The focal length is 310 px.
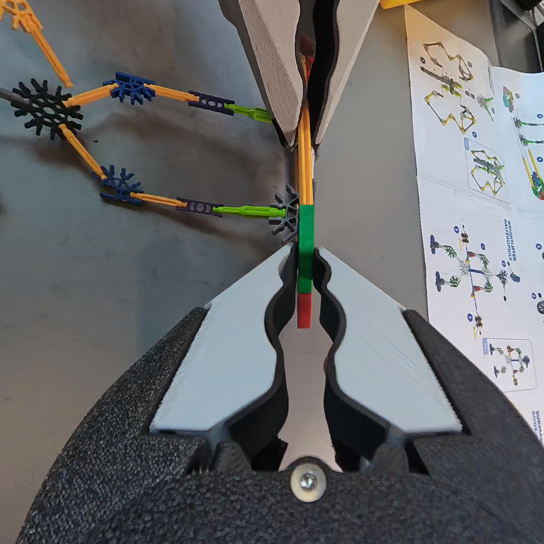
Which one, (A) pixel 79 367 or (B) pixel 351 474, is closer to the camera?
(B) pixel 351 474

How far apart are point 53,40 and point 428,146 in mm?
264

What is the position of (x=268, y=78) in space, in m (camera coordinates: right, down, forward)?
(0.000, -0.077, 0.129)

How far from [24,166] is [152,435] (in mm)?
140

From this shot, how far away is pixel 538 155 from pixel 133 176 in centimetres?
41.4

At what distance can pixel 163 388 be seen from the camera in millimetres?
75

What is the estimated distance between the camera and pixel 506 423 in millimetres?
58

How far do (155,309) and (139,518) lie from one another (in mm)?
114

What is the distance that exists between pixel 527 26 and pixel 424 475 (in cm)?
64.5

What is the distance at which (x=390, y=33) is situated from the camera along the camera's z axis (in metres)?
0.28

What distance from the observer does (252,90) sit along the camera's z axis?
0.678ft

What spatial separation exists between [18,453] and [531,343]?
1.218 feet

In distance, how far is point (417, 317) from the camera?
8.9 centimetres

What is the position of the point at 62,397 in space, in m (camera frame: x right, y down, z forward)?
(-0.083, 0.051, 0.136)

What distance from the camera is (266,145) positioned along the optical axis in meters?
0.20

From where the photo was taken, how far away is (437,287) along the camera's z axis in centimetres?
23.7

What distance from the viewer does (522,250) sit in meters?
0.29

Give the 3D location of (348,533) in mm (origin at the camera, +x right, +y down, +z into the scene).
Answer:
(12, 39, 44)

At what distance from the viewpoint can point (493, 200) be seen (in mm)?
294
